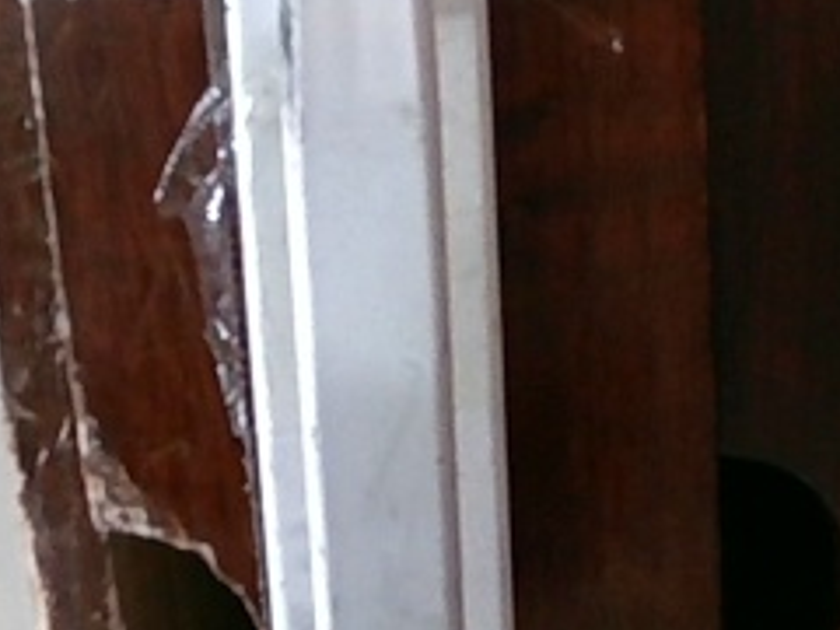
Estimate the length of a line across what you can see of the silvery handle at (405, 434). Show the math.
Real span: about 2.8 cm
Edges: (262, 441), (500, 431)
Apparent span = sqrt((500 - 262)^2 + (441 - 431)^2) = 238 px
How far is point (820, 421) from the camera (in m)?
0.197
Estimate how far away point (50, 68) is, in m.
0.166
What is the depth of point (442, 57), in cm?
14.5
